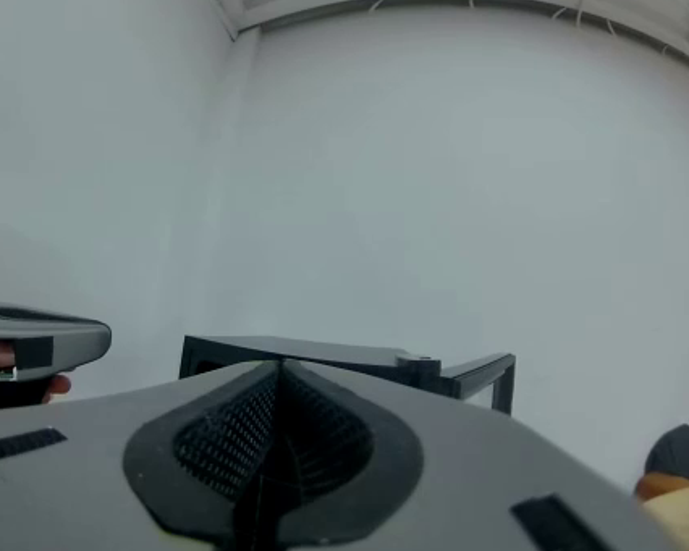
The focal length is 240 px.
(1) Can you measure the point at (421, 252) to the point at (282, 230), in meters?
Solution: Around 0.451 meters
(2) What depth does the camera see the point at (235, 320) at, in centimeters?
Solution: Around 75.7 centimeters
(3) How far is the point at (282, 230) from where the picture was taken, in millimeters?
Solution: Around 797 millimeters
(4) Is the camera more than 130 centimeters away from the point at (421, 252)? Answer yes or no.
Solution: No
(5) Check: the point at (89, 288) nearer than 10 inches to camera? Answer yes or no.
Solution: No
